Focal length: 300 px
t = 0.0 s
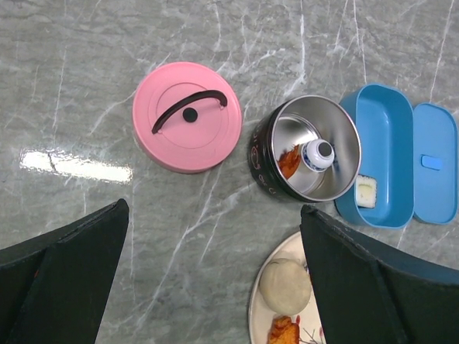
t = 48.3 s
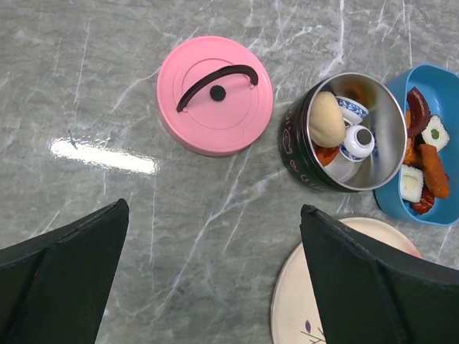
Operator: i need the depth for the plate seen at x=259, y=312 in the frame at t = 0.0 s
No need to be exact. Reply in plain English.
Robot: I'd say 339 mm.
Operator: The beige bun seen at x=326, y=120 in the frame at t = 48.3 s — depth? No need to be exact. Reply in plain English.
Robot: It's about 297 mm away.
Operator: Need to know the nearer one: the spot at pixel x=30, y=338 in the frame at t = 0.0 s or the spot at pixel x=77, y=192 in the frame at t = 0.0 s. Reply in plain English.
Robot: Looks like the spot at pixel x=30, y=338 in the frame at t = 0.0 s.
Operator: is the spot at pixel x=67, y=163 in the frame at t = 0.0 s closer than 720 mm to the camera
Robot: Yes.
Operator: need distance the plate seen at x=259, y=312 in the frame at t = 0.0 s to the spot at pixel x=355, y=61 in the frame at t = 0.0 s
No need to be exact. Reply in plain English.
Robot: Estimated: 374 mm.
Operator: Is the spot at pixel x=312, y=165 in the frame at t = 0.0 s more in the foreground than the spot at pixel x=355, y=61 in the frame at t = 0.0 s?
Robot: Yes.
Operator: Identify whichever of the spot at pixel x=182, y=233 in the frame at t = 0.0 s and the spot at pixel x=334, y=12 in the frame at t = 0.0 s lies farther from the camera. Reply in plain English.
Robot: the spot at pixel x=334, y=12 in the frame at t = 0.0 s
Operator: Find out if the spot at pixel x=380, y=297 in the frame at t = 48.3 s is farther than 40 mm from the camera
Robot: Yes.
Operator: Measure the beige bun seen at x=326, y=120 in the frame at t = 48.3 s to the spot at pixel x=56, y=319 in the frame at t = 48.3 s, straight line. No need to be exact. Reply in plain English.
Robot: Around 272 mm, point to point.
